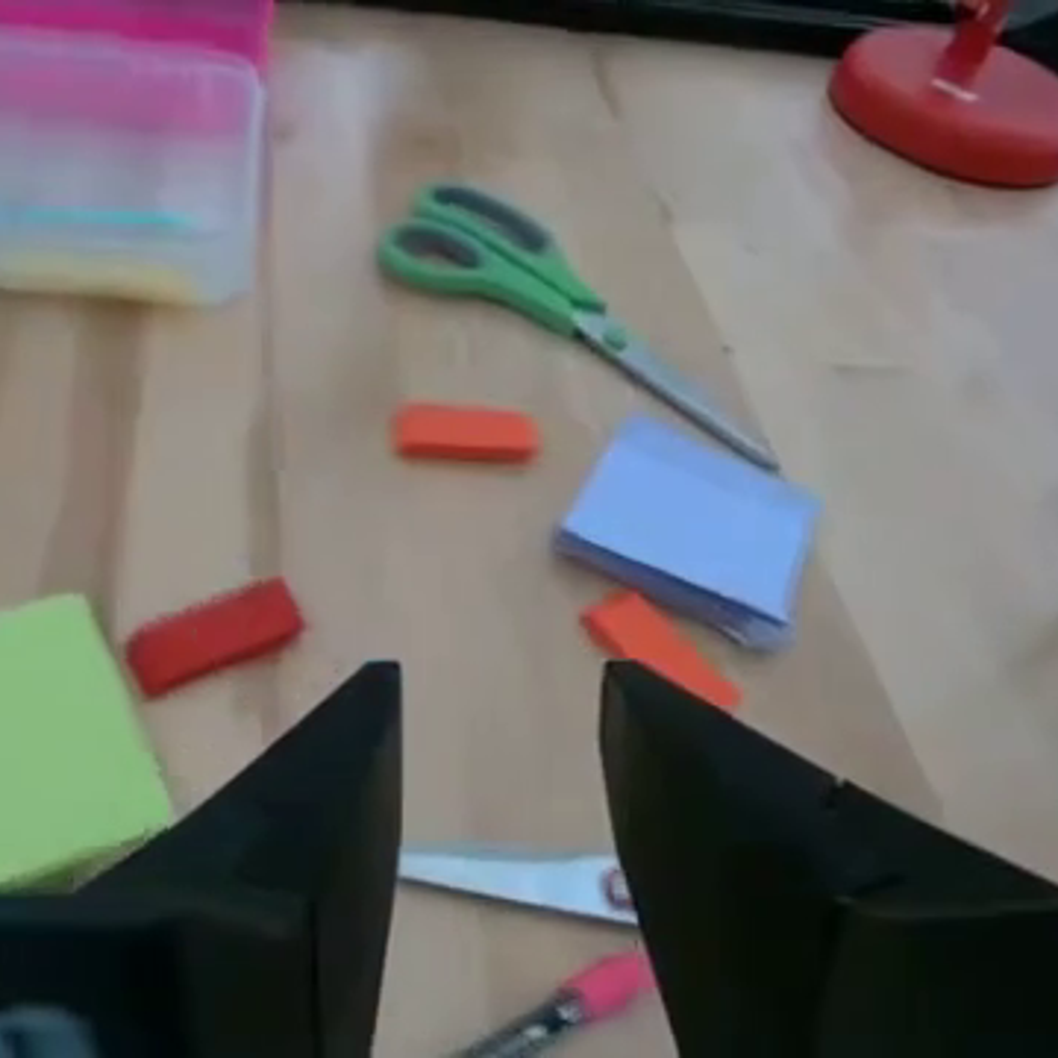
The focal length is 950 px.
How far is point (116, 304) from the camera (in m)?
0.361
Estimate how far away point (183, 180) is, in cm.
41.5
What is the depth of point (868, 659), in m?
0.302
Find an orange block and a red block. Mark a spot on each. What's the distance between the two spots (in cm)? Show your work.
Orange block: pixel (439, 430), depth ~ 33.3 cm
Red block: pixel (230, 630), depth ~ 27.0 cm
Offset in the image plane ~ 8.8 cm
Depth offset = 33.3 - 27.0 = 6.3 cm
Straight-line distance = sqrt(offset in the image plane**2 + depth offset**2) = sqrt(8.8**2 + 6.3**2) = 10.8 cm
